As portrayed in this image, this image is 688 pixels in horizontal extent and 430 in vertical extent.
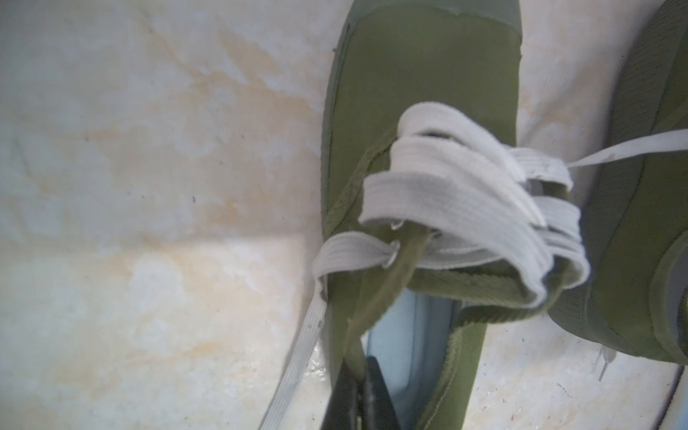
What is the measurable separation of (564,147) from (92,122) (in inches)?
11.21

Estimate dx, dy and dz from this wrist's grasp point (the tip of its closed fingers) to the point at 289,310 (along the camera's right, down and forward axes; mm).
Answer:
(-37, -4, 49)

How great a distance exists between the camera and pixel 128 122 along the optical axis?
0.357 feet

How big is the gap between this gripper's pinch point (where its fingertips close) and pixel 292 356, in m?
0.070

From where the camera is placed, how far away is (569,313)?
0.577 ft

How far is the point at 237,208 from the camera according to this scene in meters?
0.127

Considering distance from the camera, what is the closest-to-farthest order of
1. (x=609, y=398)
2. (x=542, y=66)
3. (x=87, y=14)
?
(x=87, y=14)
(x=542, y=66)
(x=609, y=398)

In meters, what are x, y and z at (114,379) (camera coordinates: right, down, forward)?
(-0.123, 0.073, 0.124)

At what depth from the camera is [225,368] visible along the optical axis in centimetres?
13.9

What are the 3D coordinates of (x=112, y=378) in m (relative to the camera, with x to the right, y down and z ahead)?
(-0.123, 0.073, 0.124)

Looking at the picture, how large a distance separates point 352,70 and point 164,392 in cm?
18.9

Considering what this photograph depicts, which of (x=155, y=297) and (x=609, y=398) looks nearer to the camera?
(x=155, y=297)

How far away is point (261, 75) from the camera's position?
0.393 ft

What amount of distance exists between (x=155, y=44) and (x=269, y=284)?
0.388 ft

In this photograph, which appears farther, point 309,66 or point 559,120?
point 559,120

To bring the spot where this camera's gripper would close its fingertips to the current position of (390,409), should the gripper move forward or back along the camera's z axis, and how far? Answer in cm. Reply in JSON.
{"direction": "back", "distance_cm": 2.9}

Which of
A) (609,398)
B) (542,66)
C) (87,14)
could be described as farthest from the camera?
(609,398)

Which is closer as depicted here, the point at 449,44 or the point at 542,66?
the point at 449,44

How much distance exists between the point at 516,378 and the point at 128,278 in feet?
0.951

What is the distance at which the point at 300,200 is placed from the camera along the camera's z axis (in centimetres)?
13.5

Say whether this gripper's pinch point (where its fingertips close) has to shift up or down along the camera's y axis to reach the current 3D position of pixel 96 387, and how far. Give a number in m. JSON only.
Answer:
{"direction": "down", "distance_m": 0.026}

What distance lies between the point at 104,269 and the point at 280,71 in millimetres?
124

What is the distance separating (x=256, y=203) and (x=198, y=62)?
6.6 cm

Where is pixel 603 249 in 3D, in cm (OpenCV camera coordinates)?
(17.3, 1.4, 16.5)

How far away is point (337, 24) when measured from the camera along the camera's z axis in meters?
0.125

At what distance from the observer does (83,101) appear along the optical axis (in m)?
0.103

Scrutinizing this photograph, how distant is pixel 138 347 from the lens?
0.125 m
